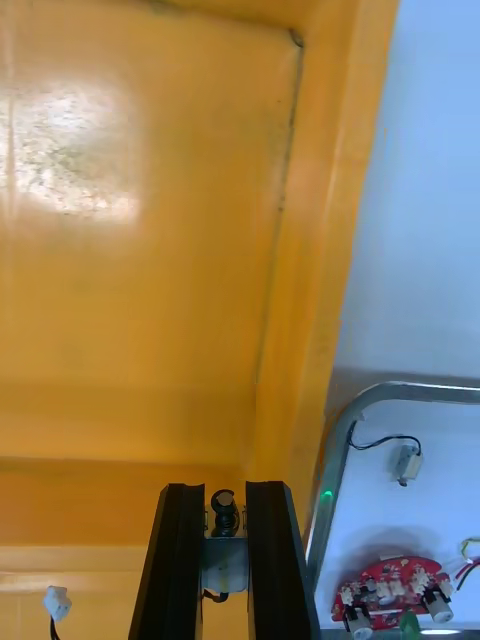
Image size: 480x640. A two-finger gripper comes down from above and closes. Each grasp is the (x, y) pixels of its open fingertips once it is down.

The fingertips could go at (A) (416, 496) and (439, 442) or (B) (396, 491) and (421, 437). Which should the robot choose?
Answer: B

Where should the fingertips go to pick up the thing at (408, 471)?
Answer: [[386, 457], [424, 470]]

